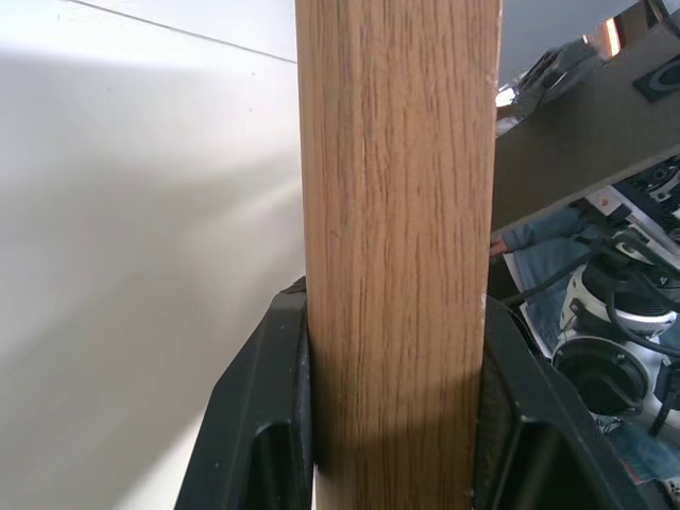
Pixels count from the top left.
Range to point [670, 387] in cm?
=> 28.6 cm
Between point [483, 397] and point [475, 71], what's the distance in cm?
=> 5.2 cm
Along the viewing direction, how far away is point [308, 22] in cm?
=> 6.7 cm
